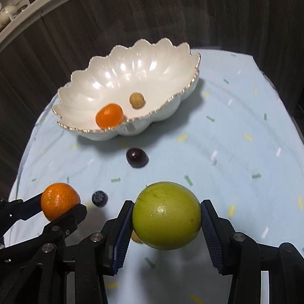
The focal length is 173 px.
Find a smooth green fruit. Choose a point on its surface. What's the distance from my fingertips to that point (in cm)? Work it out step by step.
Where the fingertips would meet: at (168, 207), depth ≈ 12.9 cm
Smooth green fruit: at (166, 215), depth ≈ 9.5 cm
Forward = object depth - fingertip depth = 9.5 - 12.9 = -3.4 cm
Right of the fingertips ≈ -0.2 cm
Down from the fingertips ≈ -0.5 cm
Straight-line distance = √(forward² + right² + down²) = √((-3.4)² + (-0.2)² + (-0.5)²) = 3.4 cm
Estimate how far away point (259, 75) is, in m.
0.292
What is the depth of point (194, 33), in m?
0.456
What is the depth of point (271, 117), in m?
0.237
